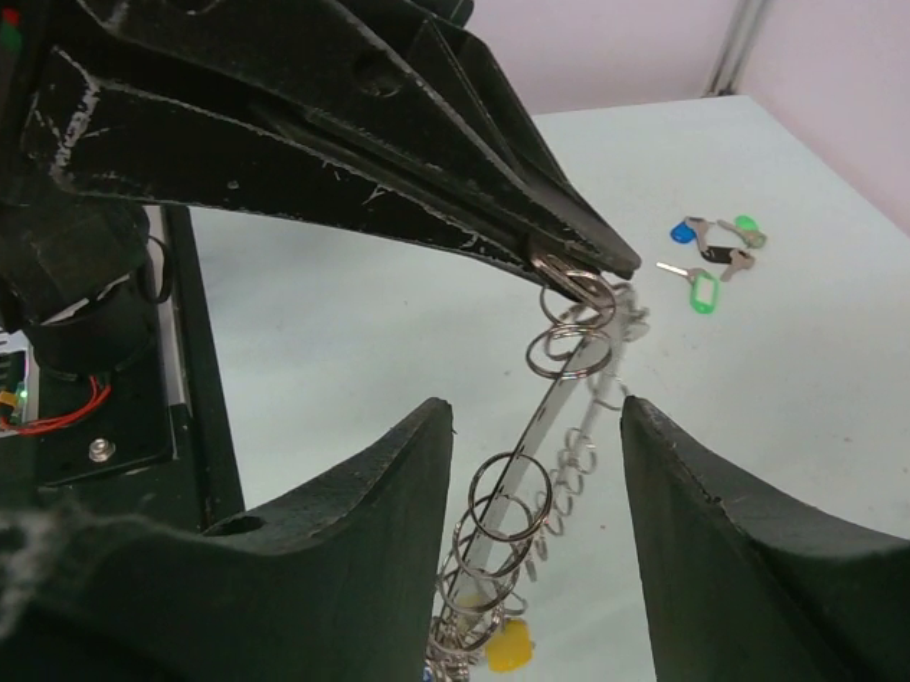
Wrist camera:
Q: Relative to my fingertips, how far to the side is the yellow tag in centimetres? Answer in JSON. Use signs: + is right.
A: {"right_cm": -1.6}
